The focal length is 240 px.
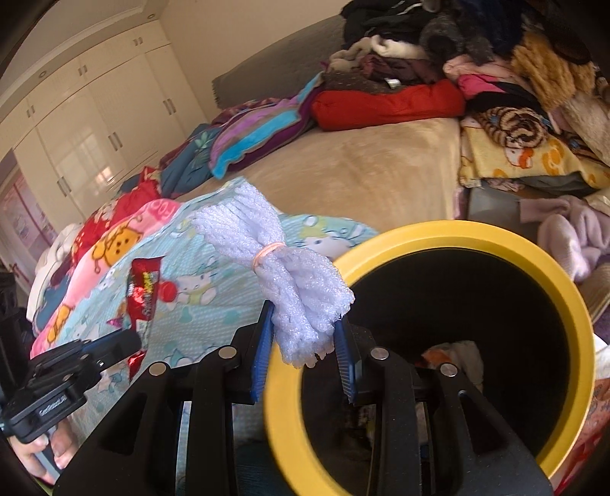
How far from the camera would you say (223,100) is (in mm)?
1808

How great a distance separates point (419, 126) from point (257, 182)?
46.1 cm

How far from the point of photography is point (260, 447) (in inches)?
6.12

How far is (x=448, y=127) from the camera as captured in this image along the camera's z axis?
51.4cm

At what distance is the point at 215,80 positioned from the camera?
1.74 m

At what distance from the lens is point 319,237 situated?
11.45 inches

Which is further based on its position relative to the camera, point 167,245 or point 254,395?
point 167,245

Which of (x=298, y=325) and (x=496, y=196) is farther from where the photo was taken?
(x=496, y=196)

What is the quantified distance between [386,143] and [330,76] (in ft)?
1.30

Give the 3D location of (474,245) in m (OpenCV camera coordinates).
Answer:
(0.165, -0.005, 0.182)

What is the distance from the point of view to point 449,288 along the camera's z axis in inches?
8.43

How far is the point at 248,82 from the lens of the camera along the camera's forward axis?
151.4 centimetres

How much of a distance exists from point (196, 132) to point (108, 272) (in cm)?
133.7

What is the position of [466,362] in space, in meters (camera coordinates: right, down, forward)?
(0.212, 0.146, 0.225)

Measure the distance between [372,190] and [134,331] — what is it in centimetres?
36.2

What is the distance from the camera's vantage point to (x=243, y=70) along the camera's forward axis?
147.7cm

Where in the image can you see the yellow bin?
[534, 252]

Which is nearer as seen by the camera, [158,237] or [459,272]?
[459,272]
